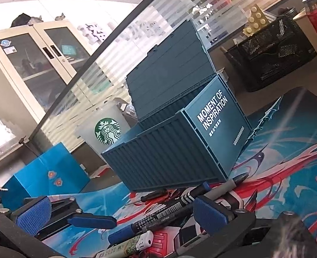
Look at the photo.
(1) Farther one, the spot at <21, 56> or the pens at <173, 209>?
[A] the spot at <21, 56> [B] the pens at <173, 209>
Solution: A
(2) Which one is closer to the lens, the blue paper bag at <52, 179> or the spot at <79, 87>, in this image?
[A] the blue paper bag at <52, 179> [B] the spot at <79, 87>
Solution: A
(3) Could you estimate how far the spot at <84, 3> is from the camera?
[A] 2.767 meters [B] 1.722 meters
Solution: A
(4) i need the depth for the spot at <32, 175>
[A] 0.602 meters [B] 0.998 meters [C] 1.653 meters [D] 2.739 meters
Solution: A
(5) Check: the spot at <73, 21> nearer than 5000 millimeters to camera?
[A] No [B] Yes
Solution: B
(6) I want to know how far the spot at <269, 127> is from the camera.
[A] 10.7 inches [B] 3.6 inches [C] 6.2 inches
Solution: A
